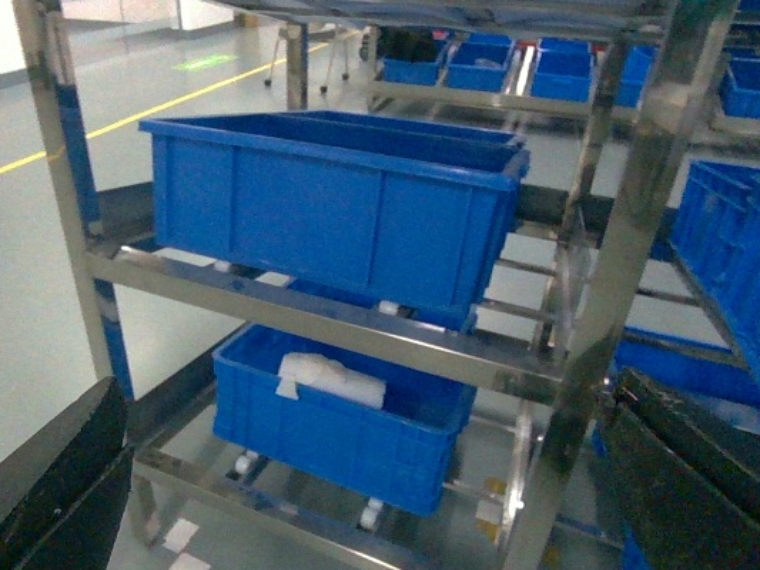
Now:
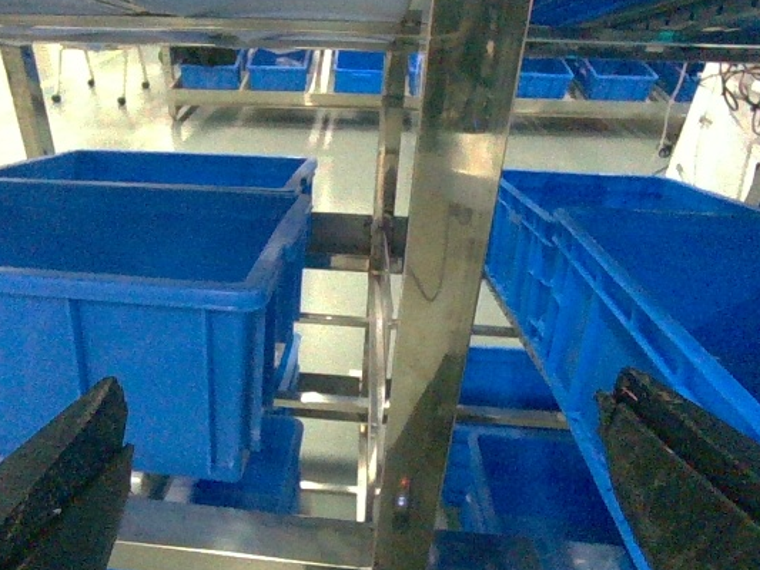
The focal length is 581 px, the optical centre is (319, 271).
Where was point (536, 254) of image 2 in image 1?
[728, 220]
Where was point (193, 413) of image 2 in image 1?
[445, 261]
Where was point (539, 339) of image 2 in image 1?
[719, 287]
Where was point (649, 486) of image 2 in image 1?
on the gripper
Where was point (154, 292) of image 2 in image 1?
[442, 169]
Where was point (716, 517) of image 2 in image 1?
on the gripper
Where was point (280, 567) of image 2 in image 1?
[493, 368]
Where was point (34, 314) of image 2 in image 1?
[356, 178]
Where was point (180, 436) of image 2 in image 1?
[432, 278]
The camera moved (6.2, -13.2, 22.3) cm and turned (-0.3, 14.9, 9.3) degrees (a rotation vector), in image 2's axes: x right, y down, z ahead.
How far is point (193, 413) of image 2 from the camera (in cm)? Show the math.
Match in image 1: (445, 261)
Lens distortion: small
Corrected for the turn = (445, 261) rotated by (0.3, -14.9, -9.3) degrees = (289, 251)
Shift in y = 251 − 413 = -162 px
Pixels from centre = 251 − 271 = -20 px
Depth = (focal length × move down − pixels from centre × move ahead) ÷ shift = (581 × (-13.2) − (-20) × 22.3) ÷ (-162) = (-7669.2 − (-446)) ÷ (-162) = -7223.2 ÷ (-162) = 44.6 cm
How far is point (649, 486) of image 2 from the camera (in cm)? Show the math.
Match in image 1: it moves with the camera, so can't triangulate
Estimated depth ≈ 8.7 cm
